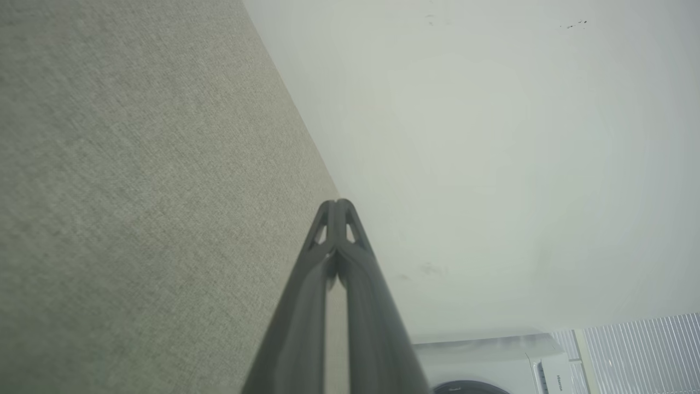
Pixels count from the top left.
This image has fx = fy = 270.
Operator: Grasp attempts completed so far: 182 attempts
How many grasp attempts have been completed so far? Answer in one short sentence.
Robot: 182 grasp attempts have been completed so far.
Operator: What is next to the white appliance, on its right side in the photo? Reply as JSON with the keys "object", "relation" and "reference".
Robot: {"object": "ribbed pale panel", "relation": "next to", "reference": "white appliance"}
Operator: Give me the depth of the surface at x=332, y=99. I need it in millimetres. Use a full sentence.
Robot: The surface at x=332, y=99 sits 605 mm from the camera.
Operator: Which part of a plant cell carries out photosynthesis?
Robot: The chloroplast
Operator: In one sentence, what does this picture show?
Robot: A dark gripper points into a tilted view of a room, with a beige textured surface on the left, a plain pale wall on the right, and part of a white appliance beside a ribbed panel at the lower right.
Operator: What distance separates the white appliance near x=491, y=366 from the camera, in millimetres? Use a full sentence.
Robot: Along the camera's viewing axis, the white appliance near x=491, y=366 is 913 mm out.
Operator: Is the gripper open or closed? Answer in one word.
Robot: Closed
